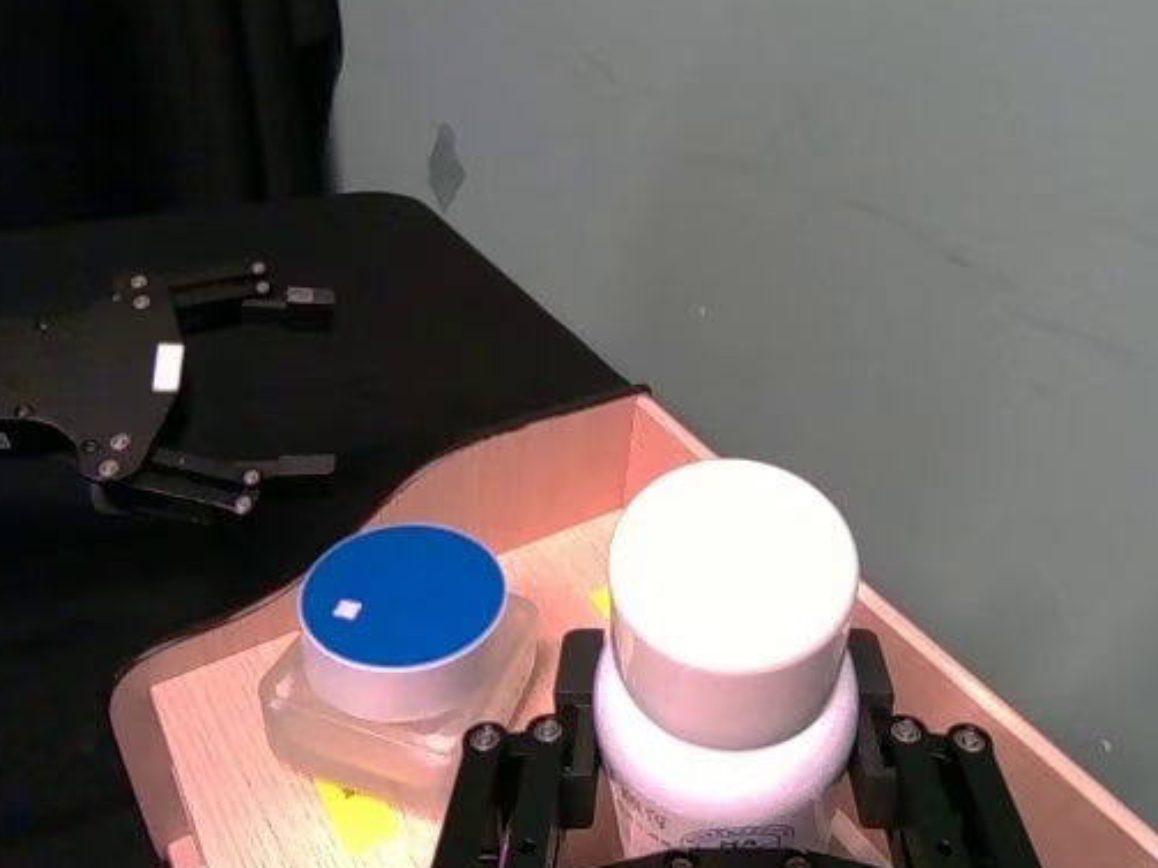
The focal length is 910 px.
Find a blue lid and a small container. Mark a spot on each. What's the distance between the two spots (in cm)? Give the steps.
Blue lid: at (399, 597), depth ≈ 23.7 cm
Small container: at (415, 648), depth ≈ 22.4 cm
Difference in the image plane ≈ 1.2 cm
Depth difference = 23.7 − 22.4 = 1.3 cm
Straight-line distance = √(difference in the image plane² + depth difference²) = √(1.2² + 1.3²) = 1.8 cm
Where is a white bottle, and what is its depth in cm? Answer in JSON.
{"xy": [726, 687], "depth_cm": 11.6}
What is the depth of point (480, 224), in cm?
73.3
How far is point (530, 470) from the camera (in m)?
0.322
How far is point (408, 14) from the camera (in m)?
0.740
